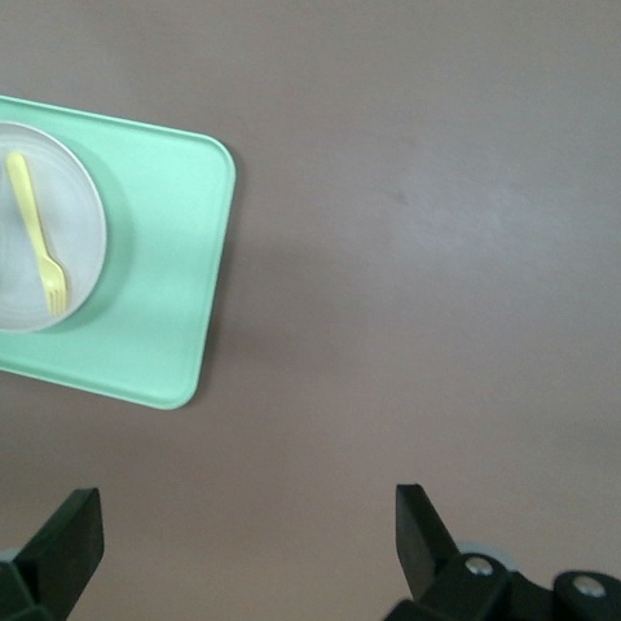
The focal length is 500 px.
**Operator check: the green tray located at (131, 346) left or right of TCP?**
Left

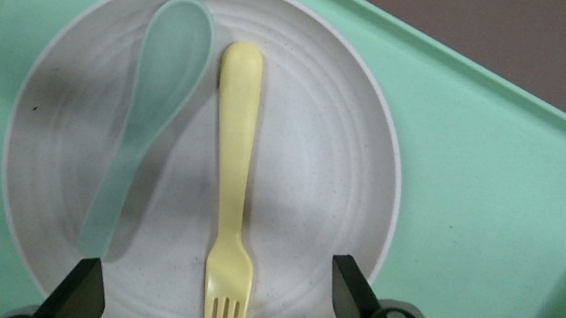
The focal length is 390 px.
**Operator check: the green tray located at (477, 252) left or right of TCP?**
Right

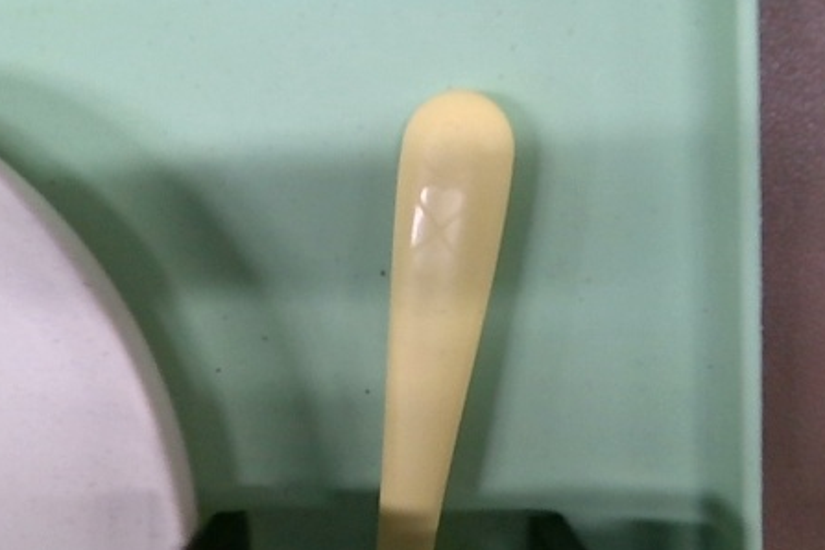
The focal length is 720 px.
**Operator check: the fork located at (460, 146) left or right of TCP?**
Right

